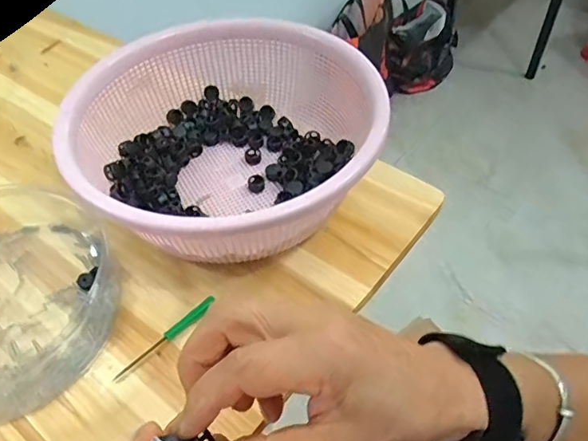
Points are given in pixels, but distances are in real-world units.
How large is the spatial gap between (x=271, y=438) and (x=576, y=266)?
1.30 m

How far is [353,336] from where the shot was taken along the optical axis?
0.22 meters

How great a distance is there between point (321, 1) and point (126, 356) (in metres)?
1.67

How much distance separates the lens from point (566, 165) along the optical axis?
1.58 m

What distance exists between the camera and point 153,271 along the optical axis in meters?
0.45

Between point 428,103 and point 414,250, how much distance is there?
568mm

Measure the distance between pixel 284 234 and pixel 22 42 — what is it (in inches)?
21.70

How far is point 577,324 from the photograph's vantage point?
4.241 ft

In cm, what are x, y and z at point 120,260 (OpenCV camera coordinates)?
(-16.0, 3.7, 46.4)

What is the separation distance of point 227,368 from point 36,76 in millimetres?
609

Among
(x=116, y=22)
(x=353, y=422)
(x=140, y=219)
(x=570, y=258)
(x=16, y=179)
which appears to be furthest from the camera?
(x=116, y=22)

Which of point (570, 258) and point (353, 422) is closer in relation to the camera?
point (353, 422)

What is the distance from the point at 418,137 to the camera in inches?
67.31

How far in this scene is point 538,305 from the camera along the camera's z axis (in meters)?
1.31

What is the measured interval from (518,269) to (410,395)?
1.22 metres

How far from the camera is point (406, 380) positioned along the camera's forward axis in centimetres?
22.4

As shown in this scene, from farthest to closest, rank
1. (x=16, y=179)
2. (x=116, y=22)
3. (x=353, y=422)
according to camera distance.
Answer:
(x=116, y=22)
(x=16, y=179)
(x=353, y=422)

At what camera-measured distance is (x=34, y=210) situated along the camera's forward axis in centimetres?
50.8

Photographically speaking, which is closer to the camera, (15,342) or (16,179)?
(15,342)

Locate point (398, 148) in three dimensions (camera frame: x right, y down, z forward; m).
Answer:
(0.357, -0.245, 1.742)

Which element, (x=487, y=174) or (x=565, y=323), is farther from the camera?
(x=487, y=174)

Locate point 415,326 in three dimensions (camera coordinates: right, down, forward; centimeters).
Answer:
(30.3, 26.5, 126.8)

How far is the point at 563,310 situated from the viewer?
1.30 metres
